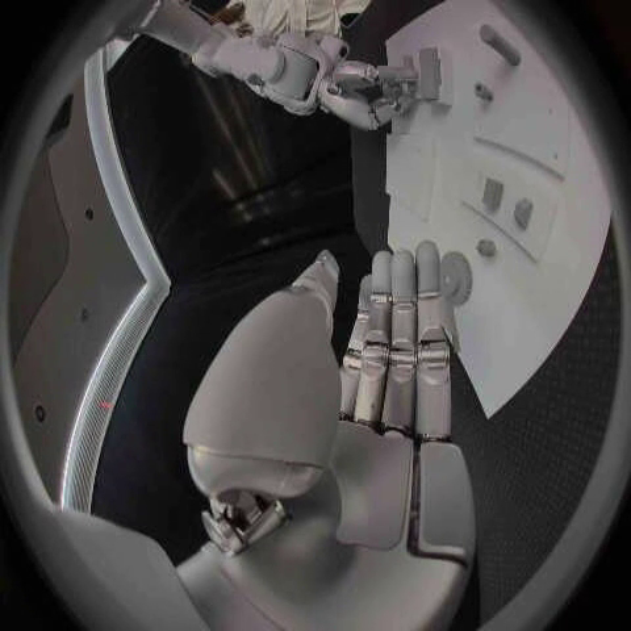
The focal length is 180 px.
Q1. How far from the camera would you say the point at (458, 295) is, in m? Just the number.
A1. 0.200

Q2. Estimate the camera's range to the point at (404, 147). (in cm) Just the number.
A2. 24.8

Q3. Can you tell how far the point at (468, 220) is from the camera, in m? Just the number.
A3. 0.162

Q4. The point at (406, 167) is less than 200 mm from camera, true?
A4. no

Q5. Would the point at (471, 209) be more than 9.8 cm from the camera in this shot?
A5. yes

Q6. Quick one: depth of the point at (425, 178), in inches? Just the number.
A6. 8.8

